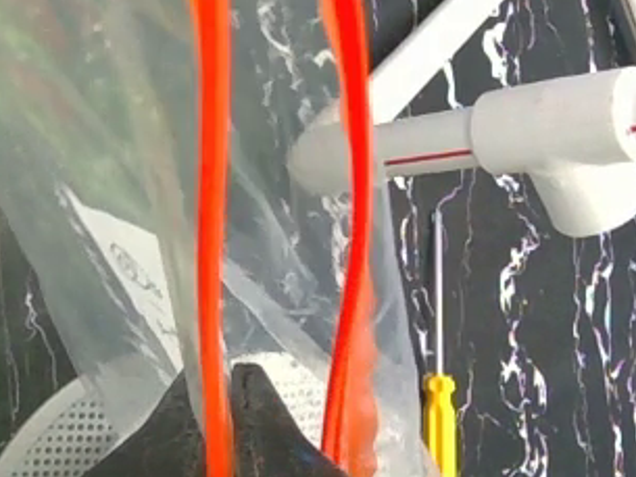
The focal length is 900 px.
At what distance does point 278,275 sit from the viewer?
437 millimetres

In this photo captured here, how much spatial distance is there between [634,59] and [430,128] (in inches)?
15.93

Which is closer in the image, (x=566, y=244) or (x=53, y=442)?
(x=53, y=442)

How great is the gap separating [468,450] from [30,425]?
0.971ft

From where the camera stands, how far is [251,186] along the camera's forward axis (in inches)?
16.90

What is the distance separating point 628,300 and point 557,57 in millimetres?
197

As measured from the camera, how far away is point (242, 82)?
43.1 centimetres

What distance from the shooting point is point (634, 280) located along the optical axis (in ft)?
2.352

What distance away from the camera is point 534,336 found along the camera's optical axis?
1.990 feet

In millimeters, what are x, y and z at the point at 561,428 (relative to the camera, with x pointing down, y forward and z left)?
(130, 627, -165)

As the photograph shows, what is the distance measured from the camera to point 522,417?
59.0cm

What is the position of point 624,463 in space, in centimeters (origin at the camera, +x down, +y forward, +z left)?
(17.0, 69.0, -22.8)

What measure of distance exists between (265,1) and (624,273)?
0.394 meters

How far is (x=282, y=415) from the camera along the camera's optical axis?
0.116 m

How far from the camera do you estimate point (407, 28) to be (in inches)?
20.74

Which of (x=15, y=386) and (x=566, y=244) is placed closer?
(x=15, y=386)

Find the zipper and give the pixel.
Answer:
(209, 140)
